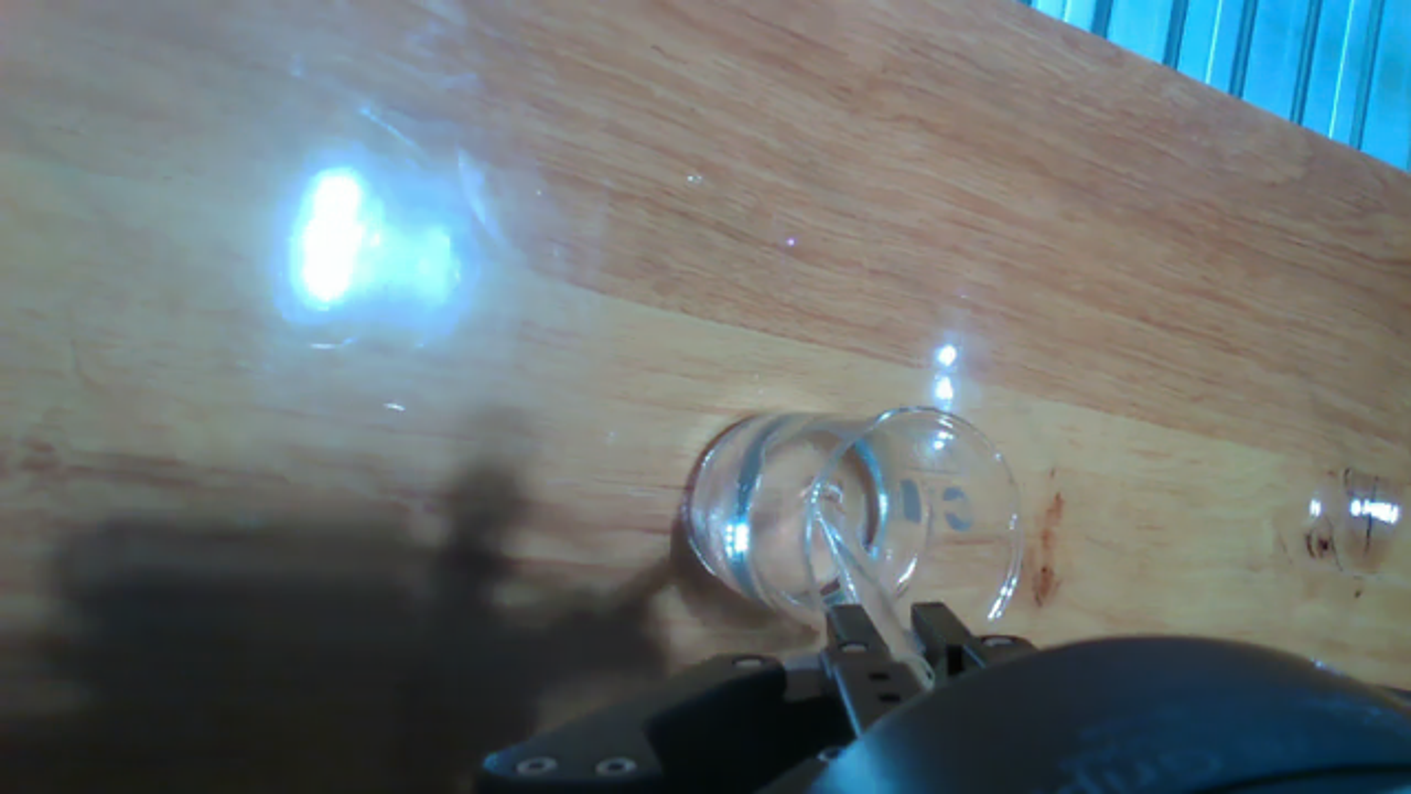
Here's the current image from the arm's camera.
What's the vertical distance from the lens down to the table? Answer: 14.0 inches
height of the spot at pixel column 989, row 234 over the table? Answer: 0.0 inches
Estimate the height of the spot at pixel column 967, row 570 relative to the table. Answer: 1.1 inches
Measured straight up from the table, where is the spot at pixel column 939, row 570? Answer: 1.2 inches
